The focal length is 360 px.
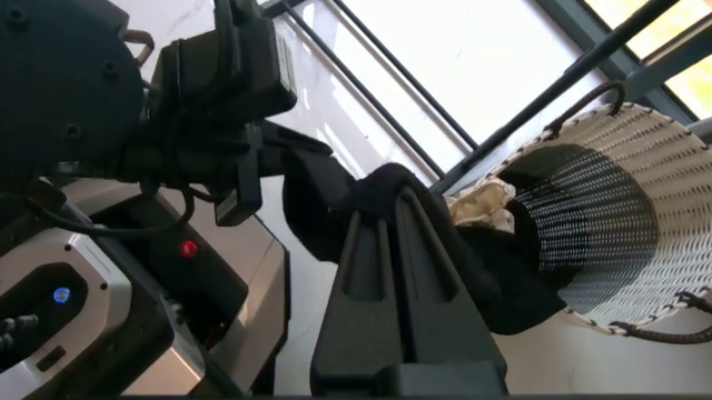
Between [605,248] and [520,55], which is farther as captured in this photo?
[520,55]

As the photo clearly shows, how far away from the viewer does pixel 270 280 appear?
628 mm

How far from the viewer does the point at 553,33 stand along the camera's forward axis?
109.8cm

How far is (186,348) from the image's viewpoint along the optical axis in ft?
1.267

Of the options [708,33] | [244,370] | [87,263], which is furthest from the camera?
[708,33]

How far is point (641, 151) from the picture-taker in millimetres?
632

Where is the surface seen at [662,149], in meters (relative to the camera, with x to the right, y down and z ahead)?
(0.536, -0.087, 0.613)

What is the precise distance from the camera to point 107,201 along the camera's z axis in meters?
0.607

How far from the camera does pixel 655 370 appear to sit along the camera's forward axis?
886mm

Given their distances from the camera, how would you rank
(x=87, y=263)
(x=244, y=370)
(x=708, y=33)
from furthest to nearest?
(x=708, y=33), (x=244, y=370), (x=87, y=263)

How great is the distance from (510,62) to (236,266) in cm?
92.6

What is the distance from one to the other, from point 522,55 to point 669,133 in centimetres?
55.3

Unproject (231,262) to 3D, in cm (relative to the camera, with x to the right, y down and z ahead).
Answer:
(-20.9, 10.9, 62.1)

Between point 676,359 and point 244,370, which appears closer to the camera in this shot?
point 244,370

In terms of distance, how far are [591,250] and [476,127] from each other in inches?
16.21

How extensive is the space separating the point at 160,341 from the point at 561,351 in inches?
35.02

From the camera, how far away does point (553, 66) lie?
1.060m

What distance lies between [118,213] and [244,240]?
0.709 ft

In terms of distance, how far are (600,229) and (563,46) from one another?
2.098 feet

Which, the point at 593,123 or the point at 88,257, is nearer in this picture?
the point at 88,257

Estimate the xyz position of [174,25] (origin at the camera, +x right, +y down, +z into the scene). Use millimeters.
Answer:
(-471, -461, 939)

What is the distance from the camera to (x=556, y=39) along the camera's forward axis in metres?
1.098

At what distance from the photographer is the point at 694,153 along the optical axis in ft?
1.942
